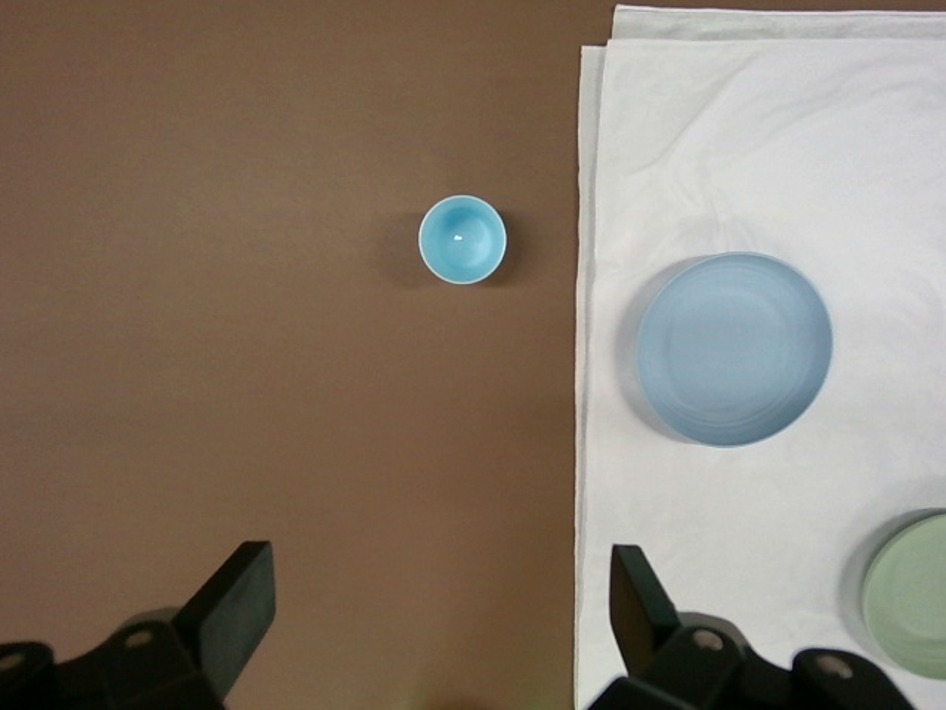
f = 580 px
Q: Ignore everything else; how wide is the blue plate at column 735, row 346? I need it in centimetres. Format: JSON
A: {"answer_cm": 20.4}
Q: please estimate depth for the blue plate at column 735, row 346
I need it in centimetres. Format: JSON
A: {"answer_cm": 58.8}
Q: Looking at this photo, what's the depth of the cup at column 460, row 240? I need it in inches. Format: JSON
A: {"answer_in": 22.7}
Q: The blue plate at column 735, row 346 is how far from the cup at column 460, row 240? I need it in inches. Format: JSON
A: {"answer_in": 11.9}
